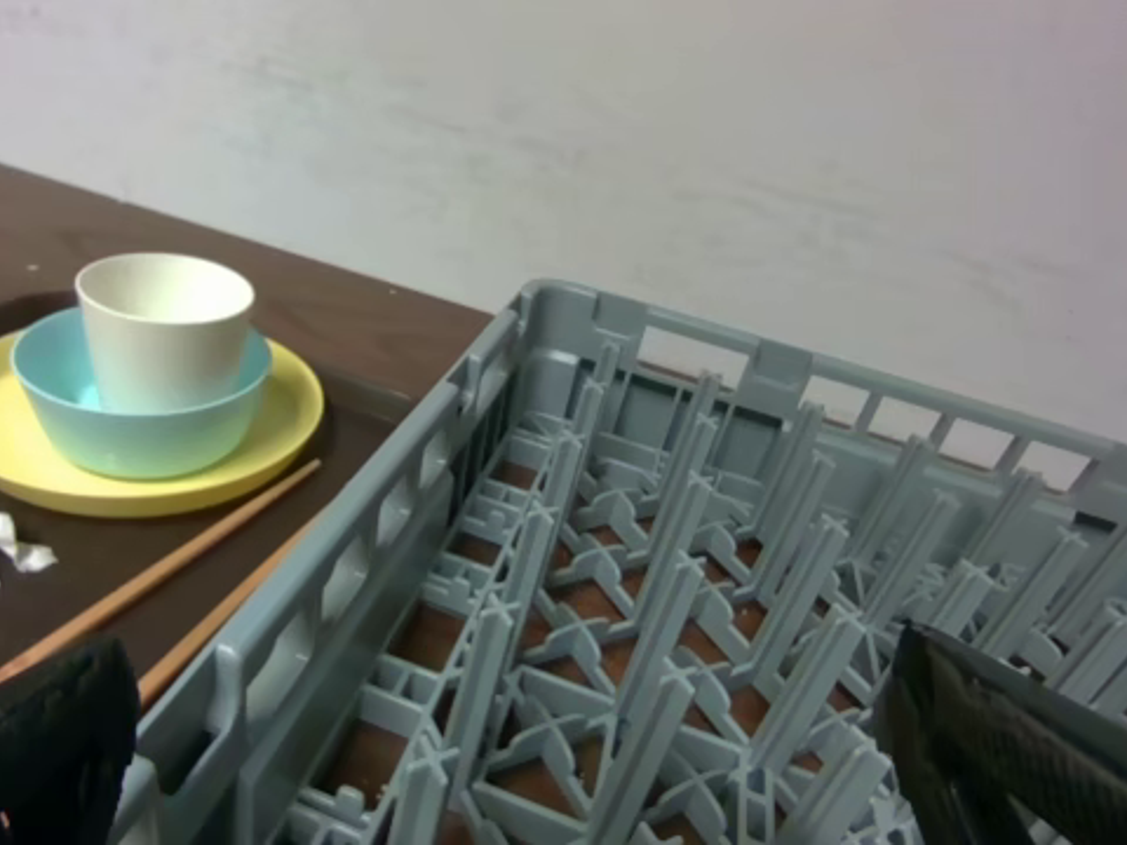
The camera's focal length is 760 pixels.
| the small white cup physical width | 67mm. |
